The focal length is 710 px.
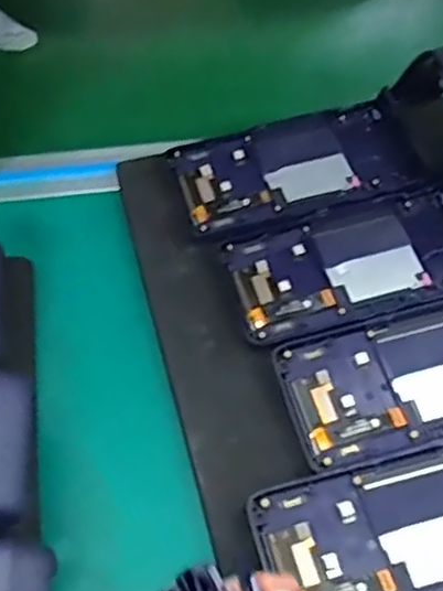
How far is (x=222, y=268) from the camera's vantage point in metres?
0.450

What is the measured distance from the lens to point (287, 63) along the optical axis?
1.077 m

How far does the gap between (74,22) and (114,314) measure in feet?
2.124

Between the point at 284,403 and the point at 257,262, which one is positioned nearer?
the point at 284,403

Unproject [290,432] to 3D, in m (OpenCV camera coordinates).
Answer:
(0.038, 0.076, 0.391)

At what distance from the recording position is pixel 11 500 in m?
0.333

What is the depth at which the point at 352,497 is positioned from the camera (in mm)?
370

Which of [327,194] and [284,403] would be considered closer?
[284,403]

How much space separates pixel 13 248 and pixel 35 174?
0.205 ft

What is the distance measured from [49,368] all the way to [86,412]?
3.9 centimetres

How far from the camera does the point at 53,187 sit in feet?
1.661

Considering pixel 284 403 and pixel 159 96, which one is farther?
pixel 159 96

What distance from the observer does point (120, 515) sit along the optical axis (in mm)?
386

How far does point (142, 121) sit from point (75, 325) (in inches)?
29.18

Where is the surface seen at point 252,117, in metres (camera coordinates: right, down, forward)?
(0.048, -0.274, 1.125)

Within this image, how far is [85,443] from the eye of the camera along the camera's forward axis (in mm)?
415

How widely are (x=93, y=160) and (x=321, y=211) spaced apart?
6.60 inches

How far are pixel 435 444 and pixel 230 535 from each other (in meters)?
0.122

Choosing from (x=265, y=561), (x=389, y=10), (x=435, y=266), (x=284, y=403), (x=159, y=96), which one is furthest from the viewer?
(x=159, y=96)

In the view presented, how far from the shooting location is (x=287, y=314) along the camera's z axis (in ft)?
1.409

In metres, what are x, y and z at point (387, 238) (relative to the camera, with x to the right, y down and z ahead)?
(0.106, -0.036, 0.461)

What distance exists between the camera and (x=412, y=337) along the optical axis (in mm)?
418

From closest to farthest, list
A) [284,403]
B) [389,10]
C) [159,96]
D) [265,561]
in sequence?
[265,561]
[284,403]
[389,10]
[159,96]
